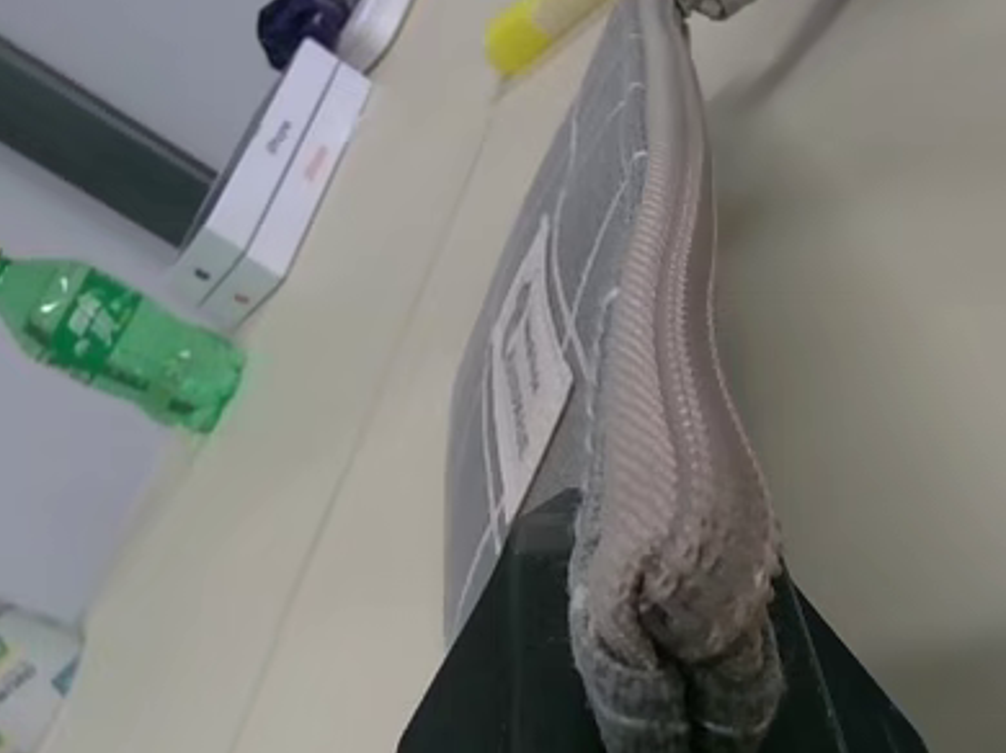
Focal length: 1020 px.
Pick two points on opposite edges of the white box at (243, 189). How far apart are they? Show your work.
Real size ≈ 18.5 cm
Edges: (185, 302), (319, 46)
Size in pixels = √((319 − 185)² + (302 − 46)²) = 289 px
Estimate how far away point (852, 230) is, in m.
0.17
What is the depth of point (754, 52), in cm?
23.5
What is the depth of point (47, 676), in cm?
53.5
